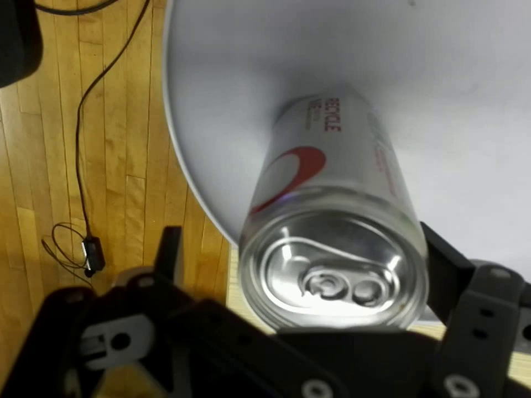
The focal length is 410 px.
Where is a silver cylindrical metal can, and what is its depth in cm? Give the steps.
Position in the image: (334, 274)
Edge pixels: (250, 210), (411, 207)
Size in pixels = √((411 − 250)² + (210 − 207)²) = 161 px
Real size ≈ 5.0 cm
Distance = focal length × real size / size in pixels = 410 × 5.0 / 161 = 12.7 cm
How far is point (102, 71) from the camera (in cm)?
106.9
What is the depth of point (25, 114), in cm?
118.7
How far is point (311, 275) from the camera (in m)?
0.12
